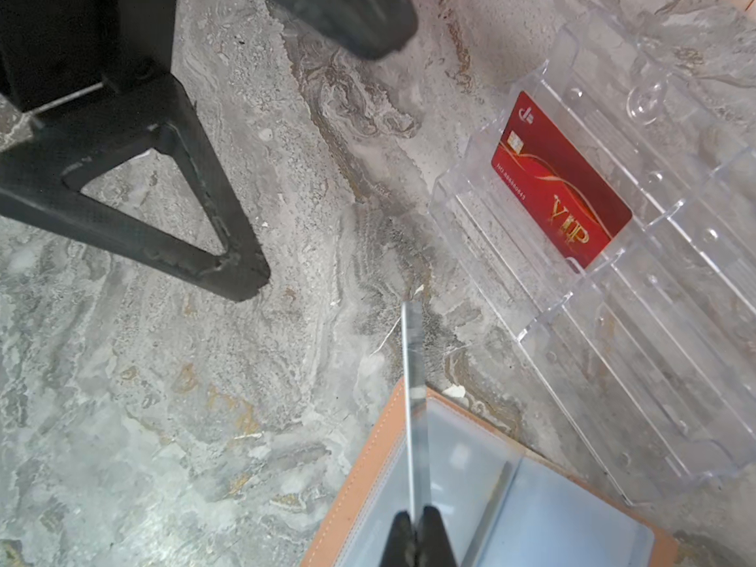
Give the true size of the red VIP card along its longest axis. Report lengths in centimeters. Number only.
8.5
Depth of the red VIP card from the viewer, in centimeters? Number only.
23.6
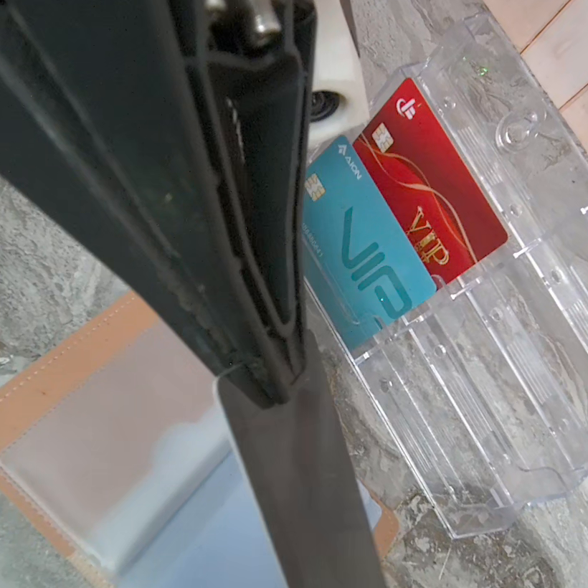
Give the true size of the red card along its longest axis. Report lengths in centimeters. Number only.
8.5
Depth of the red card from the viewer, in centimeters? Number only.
23.9
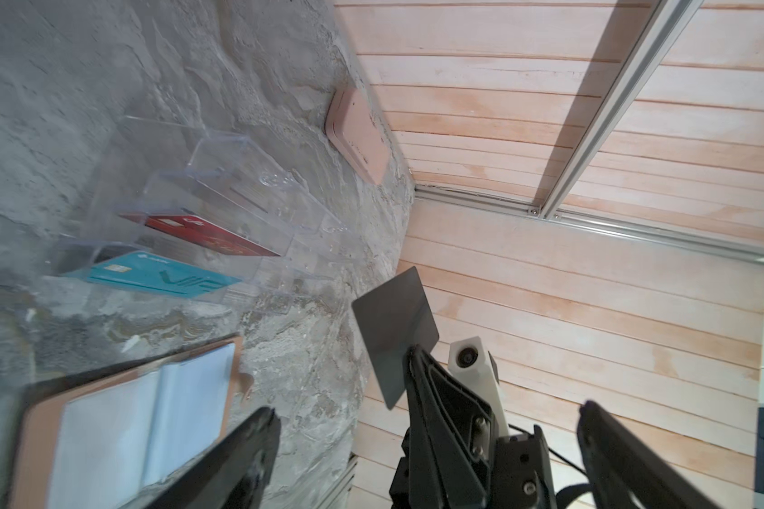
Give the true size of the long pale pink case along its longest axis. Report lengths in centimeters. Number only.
15.4
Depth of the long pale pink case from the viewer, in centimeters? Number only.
42.1
